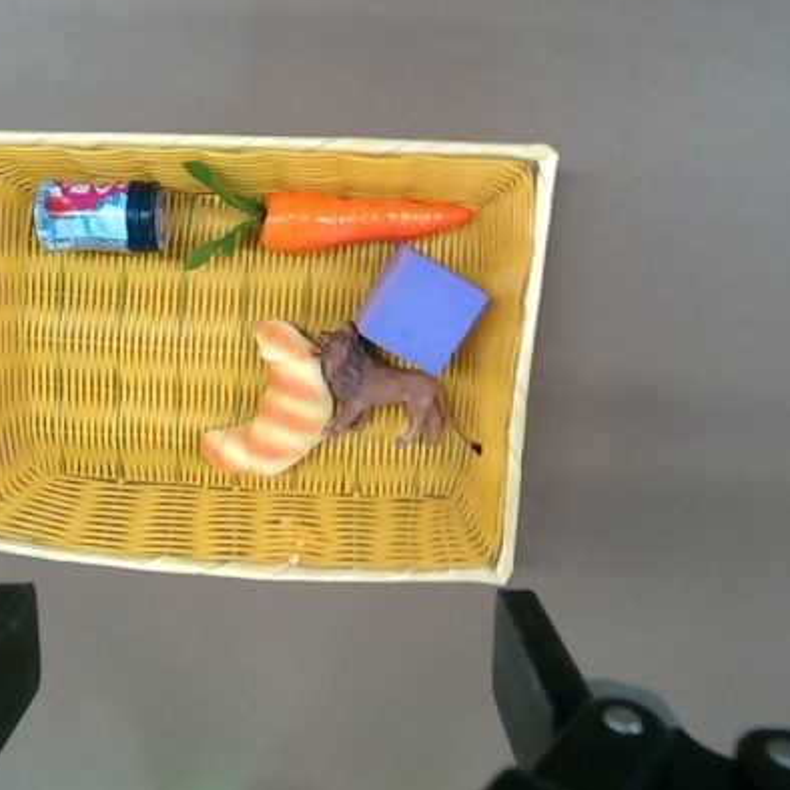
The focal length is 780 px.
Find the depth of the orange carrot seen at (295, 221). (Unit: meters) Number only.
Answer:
0.509
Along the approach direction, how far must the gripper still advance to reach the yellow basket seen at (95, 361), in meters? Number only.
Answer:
0.404
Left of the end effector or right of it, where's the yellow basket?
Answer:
left
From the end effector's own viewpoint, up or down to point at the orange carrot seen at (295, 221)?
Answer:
up
